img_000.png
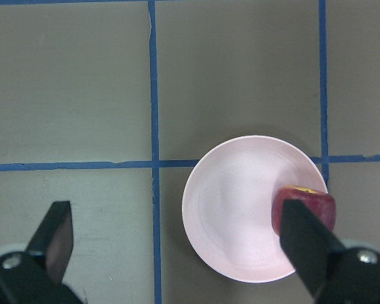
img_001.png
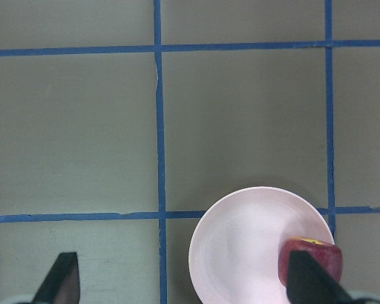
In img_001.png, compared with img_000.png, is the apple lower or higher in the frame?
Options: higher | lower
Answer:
lower
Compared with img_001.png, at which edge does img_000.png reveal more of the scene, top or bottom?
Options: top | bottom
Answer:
bottom
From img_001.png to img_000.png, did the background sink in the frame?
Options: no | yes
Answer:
no
